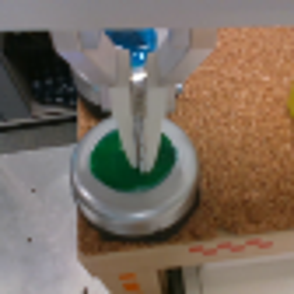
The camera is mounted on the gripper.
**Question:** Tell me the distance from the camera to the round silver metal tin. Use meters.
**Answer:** 0.174 metres

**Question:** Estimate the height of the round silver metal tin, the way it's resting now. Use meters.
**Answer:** 0.038 metres

